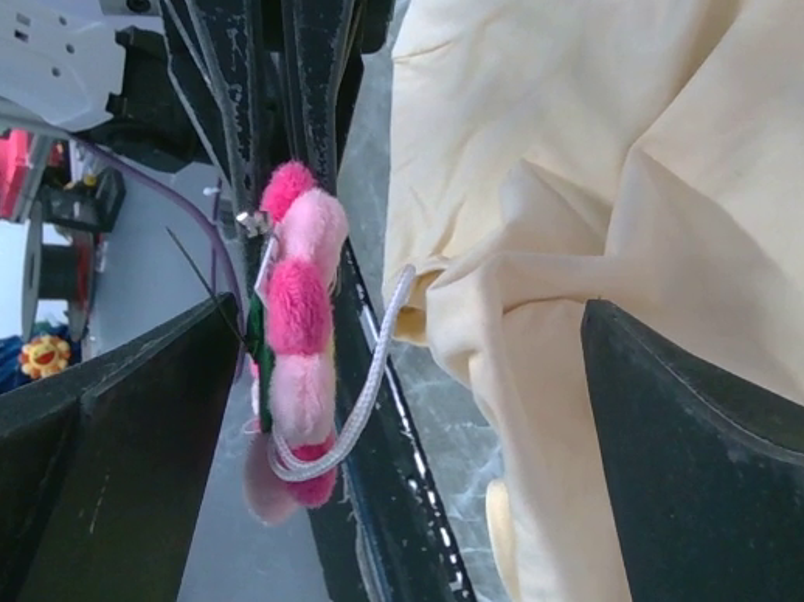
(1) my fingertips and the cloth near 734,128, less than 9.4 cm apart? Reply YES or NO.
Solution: NO
